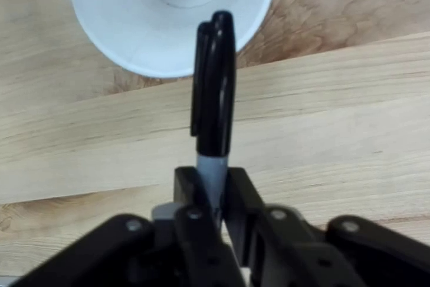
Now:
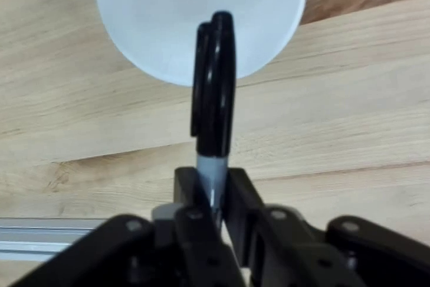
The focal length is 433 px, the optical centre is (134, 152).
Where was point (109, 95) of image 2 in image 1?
[66, 128]
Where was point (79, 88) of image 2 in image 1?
[35, 118]
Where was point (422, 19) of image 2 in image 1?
[373, 67]
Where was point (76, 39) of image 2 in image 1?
[39, 62]
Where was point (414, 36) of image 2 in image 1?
[367, 83]
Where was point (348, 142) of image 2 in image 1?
[305, 194]
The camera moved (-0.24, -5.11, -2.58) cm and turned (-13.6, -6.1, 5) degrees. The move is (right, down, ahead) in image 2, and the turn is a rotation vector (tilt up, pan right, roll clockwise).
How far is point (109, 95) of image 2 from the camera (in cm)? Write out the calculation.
In image 1: (66, 128)
Lens distortion: small
Corrected for the turn = (66, 128) rotated by (13.6, 6.1, -5) degrees = (105, 27)
Shift in y = 27 - 95 = -68 px
Pixels from centre = 27 - 152 = -125 px
Depth = (focal length * move down - pixels from centre * move ahead) / shift = (433 * (-5.11) - (-125) * (-2.58)) / (-68) = (-2212.63 - 322.5) / (-68) = -2535.13 / (-68) = 37.3 cm
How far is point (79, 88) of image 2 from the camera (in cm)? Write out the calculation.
In image 1: (35, 118)
Lens distortion: small
Corrected for the turn = (35, 118) rotated by (13.6, 6.1, -5) degrees = (72, 20)
Shift in y = 20 - 88 = -68 px
Pixels from centre = 20 - 152 = -132 px
Depth = (focal length * move down - pixels from centre * move ahead) / shift = (433 * (-5.11) - (-132) * (-2.58)) / (-68) = (-2212.63 - 340.56) / (-68) = -2553.19 / (-68) = 37.5 cm
